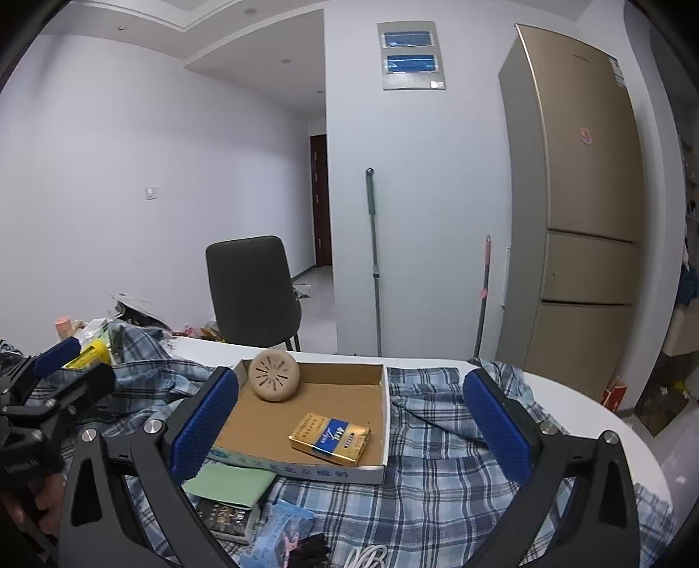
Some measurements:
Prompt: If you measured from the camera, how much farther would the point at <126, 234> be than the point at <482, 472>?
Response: Around 106.4cm.

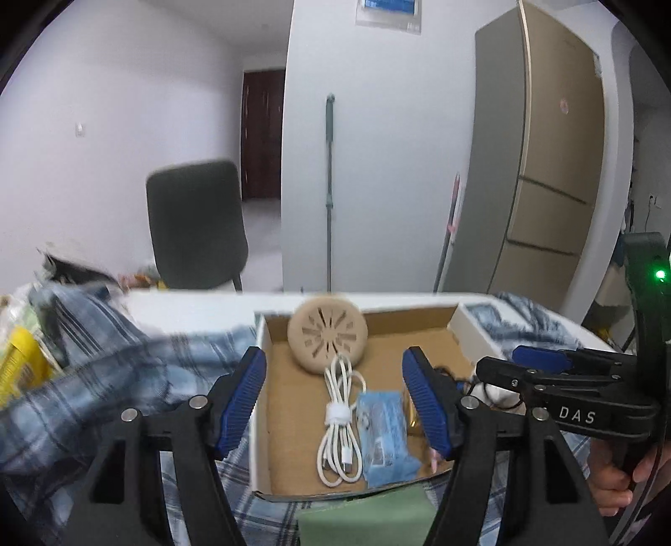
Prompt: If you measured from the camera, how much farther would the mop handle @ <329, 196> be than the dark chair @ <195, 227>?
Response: Around 38.9cm.

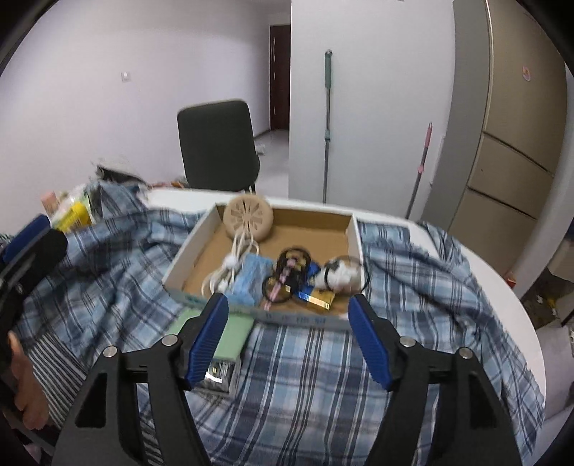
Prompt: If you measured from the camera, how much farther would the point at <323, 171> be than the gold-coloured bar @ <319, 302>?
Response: Around 112.1cm.

